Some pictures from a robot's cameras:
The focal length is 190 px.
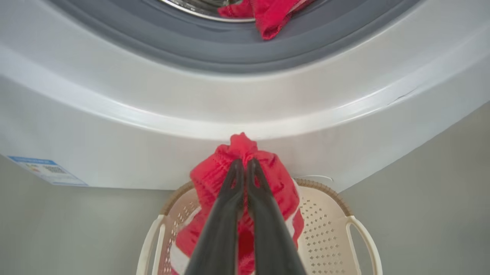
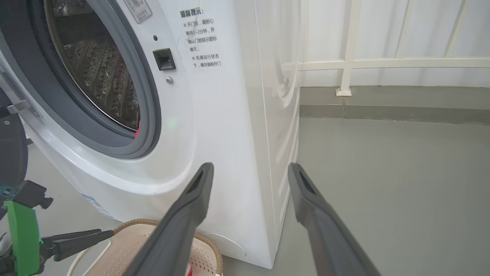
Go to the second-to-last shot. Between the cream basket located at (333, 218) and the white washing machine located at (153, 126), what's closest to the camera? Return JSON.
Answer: {"value": "white washing machine"}
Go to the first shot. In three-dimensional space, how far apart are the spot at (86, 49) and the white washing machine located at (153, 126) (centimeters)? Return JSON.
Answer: {"value_cm": 9.4}
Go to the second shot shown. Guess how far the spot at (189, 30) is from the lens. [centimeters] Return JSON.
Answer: {"value_cm": 15.6}
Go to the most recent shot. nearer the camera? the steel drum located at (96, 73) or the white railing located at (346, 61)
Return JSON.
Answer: {"value": "steel drum"}
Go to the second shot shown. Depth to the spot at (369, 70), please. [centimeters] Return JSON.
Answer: {"value_cm": 92.0}
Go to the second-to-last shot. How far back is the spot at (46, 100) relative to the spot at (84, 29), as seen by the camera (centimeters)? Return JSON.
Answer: {"value_cm": 3.5}
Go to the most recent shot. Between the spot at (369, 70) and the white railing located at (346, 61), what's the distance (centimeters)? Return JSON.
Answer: {"value_cm": 18.2}
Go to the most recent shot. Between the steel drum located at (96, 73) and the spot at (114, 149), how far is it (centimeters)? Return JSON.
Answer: {"value_cm": 26.5}
